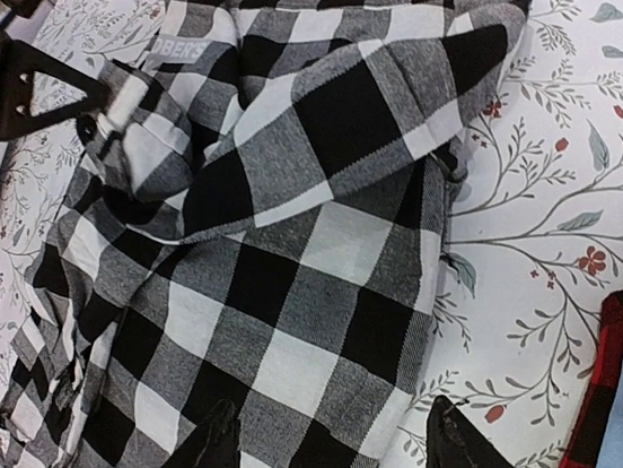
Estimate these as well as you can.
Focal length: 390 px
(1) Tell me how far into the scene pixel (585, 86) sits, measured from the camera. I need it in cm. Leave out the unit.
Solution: 18
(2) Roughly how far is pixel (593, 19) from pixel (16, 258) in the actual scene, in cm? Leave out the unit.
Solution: 58
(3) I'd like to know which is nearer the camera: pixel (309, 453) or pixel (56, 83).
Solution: pixel (309, 453)
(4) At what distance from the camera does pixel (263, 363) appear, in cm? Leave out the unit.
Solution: 21
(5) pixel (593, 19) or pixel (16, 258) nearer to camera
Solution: pixel (593, 19)
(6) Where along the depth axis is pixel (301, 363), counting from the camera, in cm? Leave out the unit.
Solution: 20
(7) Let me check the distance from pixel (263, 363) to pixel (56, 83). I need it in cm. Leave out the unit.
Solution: 46
